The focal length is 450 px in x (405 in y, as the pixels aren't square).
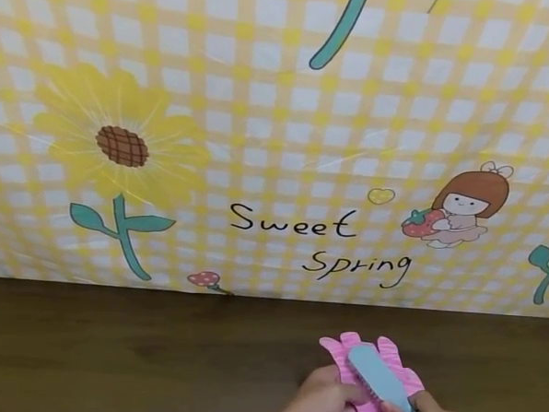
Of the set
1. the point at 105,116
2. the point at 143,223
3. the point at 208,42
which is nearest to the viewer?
the point at 208,42

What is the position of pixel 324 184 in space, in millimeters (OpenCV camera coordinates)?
(57, -26, 507)

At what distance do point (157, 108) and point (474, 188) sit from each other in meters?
0.37

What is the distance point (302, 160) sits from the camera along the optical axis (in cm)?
48.0

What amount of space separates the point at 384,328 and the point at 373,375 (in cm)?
26.0

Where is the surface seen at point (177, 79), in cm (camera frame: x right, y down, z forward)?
(-8.7, -12.6, 41.9)

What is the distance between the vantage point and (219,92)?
42.5cm

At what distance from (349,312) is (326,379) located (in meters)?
0.28

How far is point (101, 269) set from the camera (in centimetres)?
64.5

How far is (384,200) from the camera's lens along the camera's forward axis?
52.6cm

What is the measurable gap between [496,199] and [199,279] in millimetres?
427

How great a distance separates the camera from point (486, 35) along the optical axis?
39.4 centimetres

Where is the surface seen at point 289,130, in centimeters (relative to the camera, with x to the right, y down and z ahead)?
(1.6, -8.4, 45.4)

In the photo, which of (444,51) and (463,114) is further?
(463,114)

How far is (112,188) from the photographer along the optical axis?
0.55 meters

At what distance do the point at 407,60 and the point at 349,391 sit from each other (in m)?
0.36

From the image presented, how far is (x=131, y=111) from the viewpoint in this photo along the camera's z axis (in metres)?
0.46

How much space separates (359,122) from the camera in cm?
44.7

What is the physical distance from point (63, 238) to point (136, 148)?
20.0cm

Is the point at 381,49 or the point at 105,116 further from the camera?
the point at 105,116

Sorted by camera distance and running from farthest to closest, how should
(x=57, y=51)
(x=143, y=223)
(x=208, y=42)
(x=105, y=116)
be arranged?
1. (x=143, y=223)
2. (x=105, y=116)
3. (x=57, y=51)
4. (x=208, y=42)

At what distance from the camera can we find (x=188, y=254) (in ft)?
2.06

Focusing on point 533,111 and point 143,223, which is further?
point 143,223
